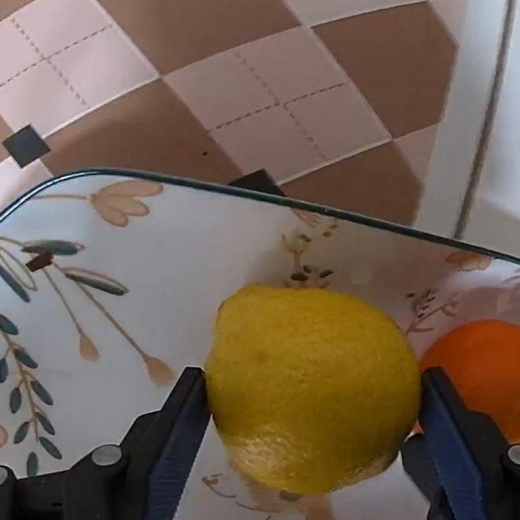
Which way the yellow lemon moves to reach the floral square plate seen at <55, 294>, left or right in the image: left.
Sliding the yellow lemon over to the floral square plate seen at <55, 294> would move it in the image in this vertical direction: up.
